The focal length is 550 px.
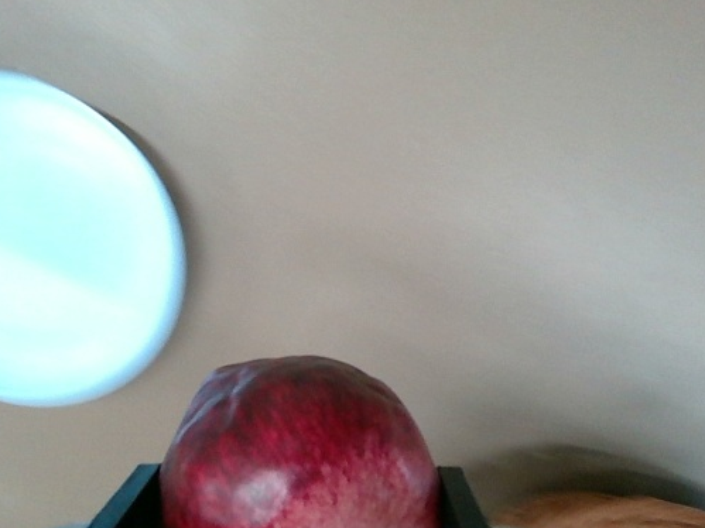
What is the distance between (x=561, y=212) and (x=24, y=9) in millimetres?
345

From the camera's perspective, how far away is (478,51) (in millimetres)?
335

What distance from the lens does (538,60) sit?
1.108ft

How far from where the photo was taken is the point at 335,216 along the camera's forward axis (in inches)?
13.81

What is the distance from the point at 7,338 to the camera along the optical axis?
0.346 meters

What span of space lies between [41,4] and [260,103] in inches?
5.33

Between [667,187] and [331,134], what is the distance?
8.55 inches

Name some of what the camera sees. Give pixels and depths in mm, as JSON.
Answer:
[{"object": "apple", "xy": [301, 497], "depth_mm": 114}]

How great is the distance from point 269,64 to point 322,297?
0.481 ft

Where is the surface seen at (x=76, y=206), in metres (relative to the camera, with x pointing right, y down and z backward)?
(-0.171, -0.035, -0.335)

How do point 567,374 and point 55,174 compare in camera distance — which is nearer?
point 55,174

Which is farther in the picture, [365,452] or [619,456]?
[619,456]

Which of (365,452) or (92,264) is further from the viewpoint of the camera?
(92,264)

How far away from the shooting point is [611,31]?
337 millimetres

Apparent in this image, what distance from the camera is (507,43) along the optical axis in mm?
335

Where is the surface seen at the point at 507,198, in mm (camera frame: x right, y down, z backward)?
(98, -41, -354)

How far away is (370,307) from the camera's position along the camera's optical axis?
36.5 cm

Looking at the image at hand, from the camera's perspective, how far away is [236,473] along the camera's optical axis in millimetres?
116
